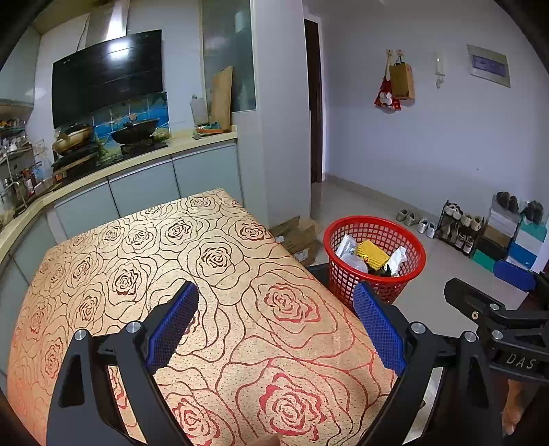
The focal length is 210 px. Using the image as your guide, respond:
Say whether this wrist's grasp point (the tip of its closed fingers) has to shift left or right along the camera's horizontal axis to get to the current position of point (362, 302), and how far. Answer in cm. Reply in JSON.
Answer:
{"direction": "right", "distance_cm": 4.7}

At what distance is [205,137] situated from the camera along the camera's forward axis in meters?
1.064

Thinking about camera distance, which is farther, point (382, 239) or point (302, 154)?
point (302, 154)

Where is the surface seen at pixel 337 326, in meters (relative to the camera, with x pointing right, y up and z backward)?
(0.076, -0.116, -0.225)

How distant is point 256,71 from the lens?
76.1 centimetres

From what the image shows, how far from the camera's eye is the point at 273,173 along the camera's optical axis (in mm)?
1053

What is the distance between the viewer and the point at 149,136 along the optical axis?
1.049 metres

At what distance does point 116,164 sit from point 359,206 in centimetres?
197.6

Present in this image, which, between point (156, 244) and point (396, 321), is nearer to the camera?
point (396, 321)

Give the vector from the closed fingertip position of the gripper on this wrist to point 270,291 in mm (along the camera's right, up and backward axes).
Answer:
(-4, -51, -151)

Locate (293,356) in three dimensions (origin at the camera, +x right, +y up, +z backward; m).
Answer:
(0.021, -0.138, -0.196)

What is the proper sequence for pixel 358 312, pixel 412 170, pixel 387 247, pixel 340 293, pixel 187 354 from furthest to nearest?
pixel 412 170 → pixel 387 247 → pixel 340 293 → pixel 187 354 → pixel 358 312

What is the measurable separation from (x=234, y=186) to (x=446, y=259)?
1.599 metres

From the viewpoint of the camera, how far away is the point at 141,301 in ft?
0.855

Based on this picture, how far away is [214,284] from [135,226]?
32.4cm

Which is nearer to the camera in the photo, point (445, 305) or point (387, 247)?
point (387, 247)

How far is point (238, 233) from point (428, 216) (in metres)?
1.900

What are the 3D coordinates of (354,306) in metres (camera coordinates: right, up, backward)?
(0.045, -0.044, -0.108)

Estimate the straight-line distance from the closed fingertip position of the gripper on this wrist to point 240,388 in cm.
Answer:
13.5

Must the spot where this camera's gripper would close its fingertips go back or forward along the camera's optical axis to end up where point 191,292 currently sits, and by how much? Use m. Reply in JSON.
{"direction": "back", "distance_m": 0.030}

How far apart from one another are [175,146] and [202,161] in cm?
17.8

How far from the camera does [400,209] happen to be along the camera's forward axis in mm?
1788

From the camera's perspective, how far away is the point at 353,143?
202.8cm

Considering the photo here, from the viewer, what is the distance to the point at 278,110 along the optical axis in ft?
2.974

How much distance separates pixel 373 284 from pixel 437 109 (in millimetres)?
1799

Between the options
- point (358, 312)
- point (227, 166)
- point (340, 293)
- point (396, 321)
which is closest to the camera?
point (396, 321)

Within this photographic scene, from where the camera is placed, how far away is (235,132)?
1.099m
